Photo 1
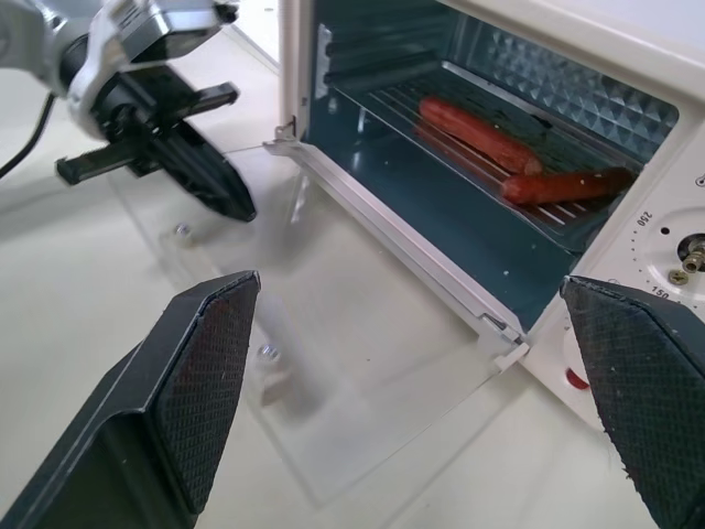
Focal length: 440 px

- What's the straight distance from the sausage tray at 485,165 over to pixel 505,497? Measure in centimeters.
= 23.3
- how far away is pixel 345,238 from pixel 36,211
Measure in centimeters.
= 23.7
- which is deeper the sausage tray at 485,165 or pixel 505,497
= sausage tray at 485,165
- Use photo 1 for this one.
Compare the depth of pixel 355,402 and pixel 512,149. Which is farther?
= pixel 512,149
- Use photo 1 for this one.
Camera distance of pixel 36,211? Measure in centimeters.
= 32.9
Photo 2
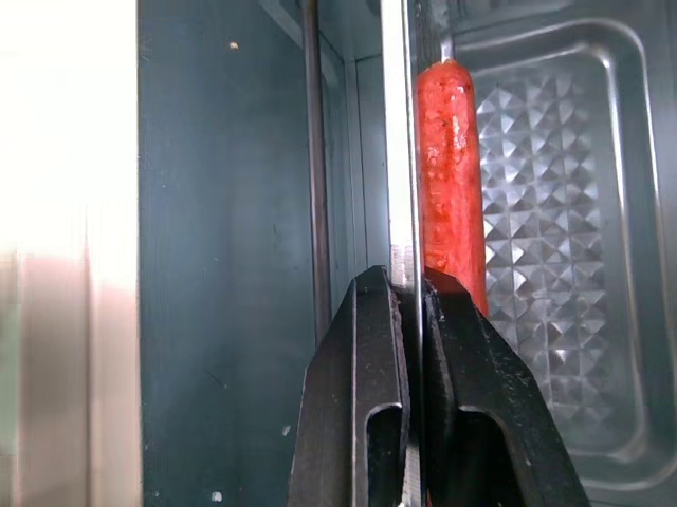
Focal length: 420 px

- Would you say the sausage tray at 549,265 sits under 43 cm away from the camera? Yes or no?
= Yes.
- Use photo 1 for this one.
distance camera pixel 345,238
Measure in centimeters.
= 34.6
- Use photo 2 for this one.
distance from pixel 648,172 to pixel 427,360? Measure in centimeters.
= 19.5
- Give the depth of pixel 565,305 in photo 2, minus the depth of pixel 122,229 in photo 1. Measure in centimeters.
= -10.7
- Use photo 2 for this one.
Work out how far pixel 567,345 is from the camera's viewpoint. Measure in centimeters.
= 21.5
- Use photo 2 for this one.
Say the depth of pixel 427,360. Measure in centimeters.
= 7.1
